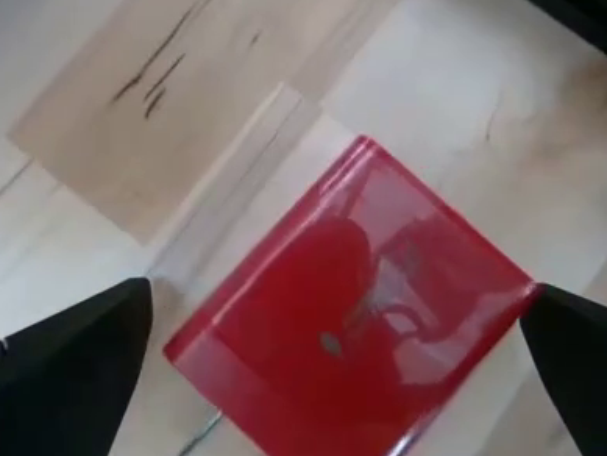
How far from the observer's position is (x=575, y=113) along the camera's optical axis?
0.13 metres

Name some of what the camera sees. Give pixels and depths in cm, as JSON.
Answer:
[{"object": "red block", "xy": [350, 314], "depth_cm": 9.4}]

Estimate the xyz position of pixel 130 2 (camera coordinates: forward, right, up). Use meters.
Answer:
(0.127, -0.045, 0.058)

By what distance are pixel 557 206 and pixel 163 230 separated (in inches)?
3.83

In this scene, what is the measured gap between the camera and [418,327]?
0.09 m

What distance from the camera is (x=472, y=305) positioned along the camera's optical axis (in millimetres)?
95

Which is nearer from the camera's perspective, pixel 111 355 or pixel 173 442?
pixel 111 355

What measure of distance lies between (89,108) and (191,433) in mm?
81

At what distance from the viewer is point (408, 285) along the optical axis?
9.5 cm

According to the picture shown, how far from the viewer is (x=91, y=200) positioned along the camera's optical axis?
0.395 ft

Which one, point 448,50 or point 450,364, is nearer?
point 450,364

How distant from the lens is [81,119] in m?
0.12

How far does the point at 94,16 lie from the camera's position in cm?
12.6

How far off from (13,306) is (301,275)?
0.235ft

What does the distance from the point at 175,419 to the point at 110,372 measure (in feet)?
0.11

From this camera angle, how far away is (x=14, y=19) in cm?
12.4

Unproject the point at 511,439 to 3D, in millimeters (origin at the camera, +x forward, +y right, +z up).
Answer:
(119, 48, -49)
